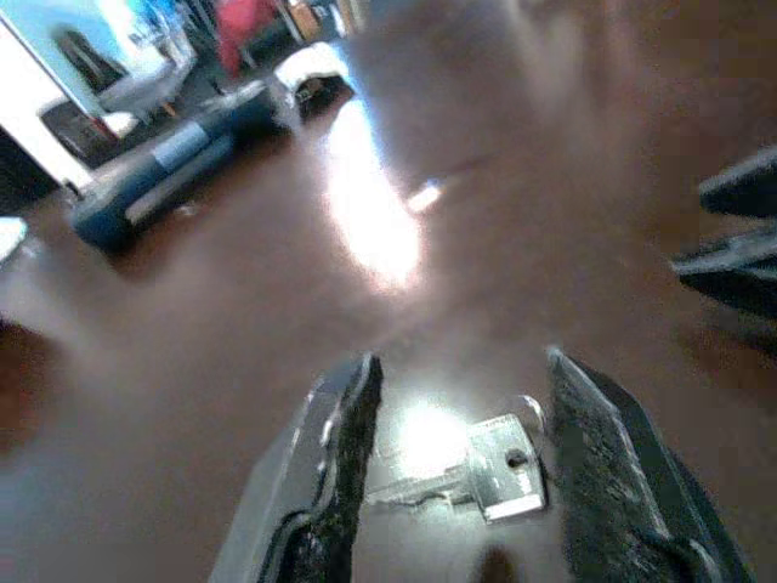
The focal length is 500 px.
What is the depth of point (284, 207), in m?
0.30
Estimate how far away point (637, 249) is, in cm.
16.7
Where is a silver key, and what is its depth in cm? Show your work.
Pixel: (500, 474)
Edges: (368, 503), (537, 457)
Size in the image = √((537 - 368)² + (503 - 457)²) = 175 px
Real size ≈ 4.9 cm
Distance = focal length × real size / size in the image = 500 × 4.9 / 175 = 14.0 cm
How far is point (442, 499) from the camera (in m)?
0.13
